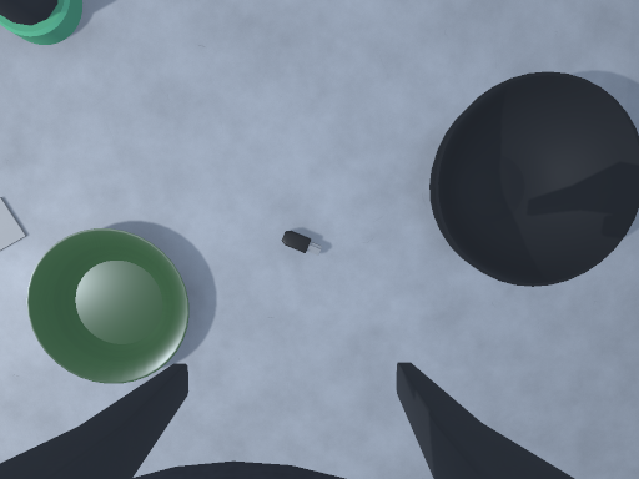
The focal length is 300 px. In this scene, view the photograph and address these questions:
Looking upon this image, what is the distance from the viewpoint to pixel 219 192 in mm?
358

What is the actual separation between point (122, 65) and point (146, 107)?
0.170 ft

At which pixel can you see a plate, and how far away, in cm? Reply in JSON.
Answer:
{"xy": [107, 306], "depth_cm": 36.5}

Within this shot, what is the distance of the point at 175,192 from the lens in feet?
1.172

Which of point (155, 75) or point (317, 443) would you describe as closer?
point (155, 75)

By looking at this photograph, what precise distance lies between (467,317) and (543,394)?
5.74 inches

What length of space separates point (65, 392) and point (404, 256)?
0.453 m

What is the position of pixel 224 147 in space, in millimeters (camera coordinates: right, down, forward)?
(-111, -106, 353)

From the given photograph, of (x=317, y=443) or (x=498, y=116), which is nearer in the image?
(x=498, y=116)

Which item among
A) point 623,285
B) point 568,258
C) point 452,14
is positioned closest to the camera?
point 568,258

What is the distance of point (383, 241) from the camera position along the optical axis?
367 mm

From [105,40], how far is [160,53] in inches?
2.42

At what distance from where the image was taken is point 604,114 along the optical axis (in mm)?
288

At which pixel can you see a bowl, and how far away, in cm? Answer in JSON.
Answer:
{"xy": [537, 179], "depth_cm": 35.4}

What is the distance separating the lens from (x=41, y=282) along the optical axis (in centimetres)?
34.6

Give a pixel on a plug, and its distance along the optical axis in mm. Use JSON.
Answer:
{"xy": [300, 242], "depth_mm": 352}

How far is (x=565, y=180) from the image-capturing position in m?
0.338

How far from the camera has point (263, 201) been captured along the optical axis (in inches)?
14.17

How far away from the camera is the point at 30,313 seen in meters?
0.345

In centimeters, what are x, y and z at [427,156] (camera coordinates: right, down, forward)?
(12.7, -9.8, 35.8)
